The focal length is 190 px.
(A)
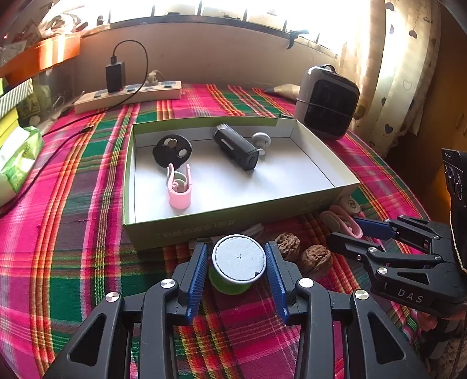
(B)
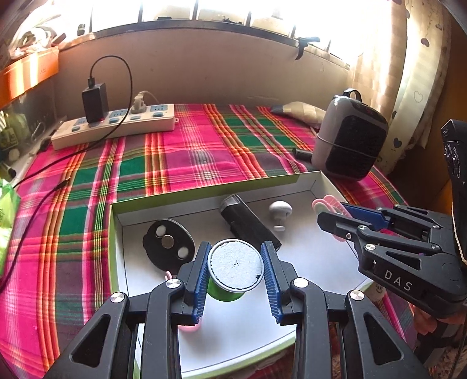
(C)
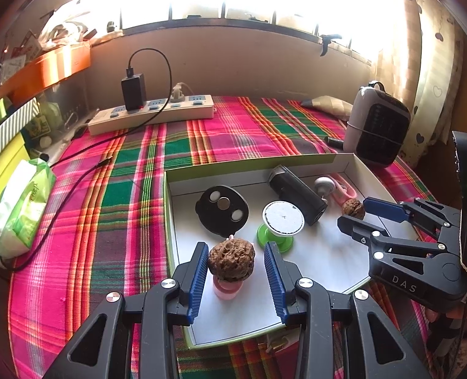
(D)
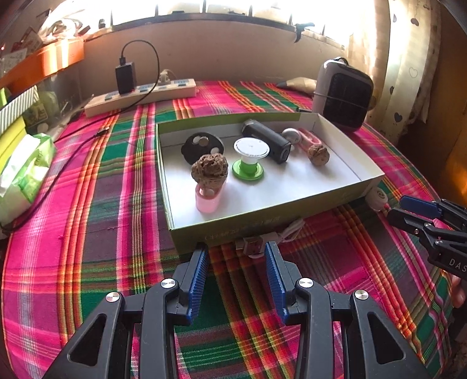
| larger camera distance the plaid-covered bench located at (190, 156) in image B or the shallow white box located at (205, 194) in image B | the plaid-covered bench |
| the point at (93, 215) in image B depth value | 16cm |
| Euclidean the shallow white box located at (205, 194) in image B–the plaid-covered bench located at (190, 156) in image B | 10cm |
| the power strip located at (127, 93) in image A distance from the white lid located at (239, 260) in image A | 39cm |
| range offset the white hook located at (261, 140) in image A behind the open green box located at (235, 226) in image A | 9cm |
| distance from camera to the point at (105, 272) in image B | 13cm |
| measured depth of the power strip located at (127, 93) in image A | 31cm |
